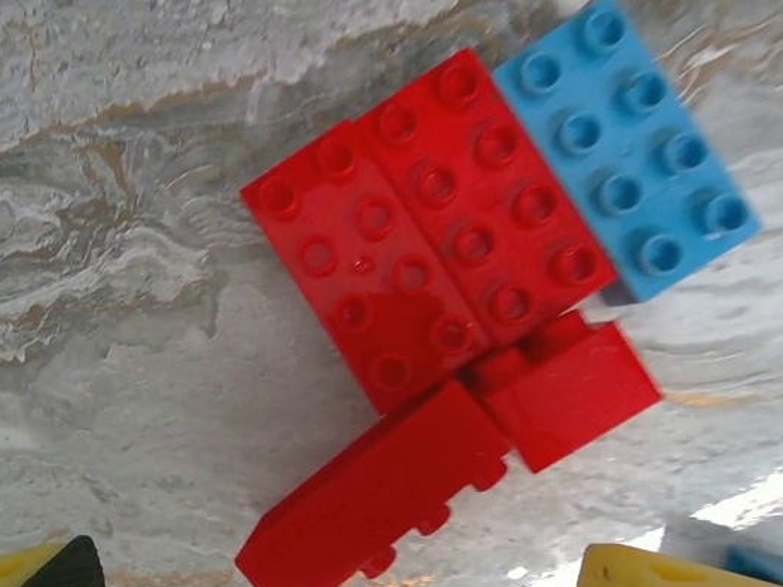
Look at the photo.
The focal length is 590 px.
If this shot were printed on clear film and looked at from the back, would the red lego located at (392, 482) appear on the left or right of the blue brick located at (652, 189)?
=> right
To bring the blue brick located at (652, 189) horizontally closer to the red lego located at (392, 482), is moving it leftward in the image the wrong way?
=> no
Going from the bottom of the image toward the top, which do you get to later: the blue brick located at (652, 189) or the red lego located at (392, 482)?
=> the blue brick
